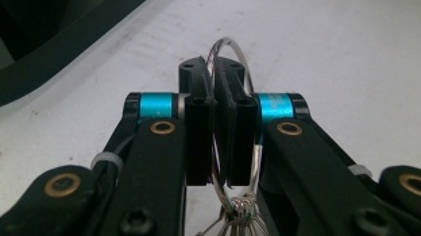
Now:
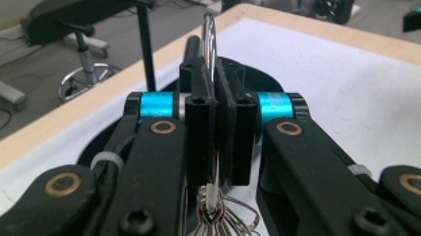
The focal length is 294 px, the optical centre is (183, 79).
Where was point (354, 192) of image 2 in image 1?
on the gripper
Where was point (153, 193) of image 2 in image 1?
on the gripper
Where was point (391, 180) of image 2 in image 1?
on the gripper
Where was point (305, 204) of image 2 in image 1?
on the gripper
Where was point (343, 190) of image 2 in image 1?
on the gripper
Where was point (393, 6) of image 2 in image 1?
out of view
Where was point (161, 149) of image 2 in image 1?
on the gripper
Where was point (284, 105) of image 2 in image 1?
on the gripper
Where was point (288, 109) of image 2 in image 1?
on the gripper
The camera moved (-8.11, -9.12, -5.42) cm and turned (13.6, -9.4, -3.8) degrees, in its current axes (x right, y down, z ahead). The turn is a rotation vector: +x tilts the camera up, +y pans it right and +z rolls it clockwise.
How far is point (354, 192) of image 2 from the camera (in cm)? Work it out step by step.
Same point in image 1: it moves with the camera, so can't triangulate
Depth by eye ≈ 5.2 cm
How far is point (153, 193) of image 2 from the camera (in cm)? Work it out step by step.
Same point in image 1: it moves with the camera, so can't triangulate
Depth by eye ≈ 5.3 cm
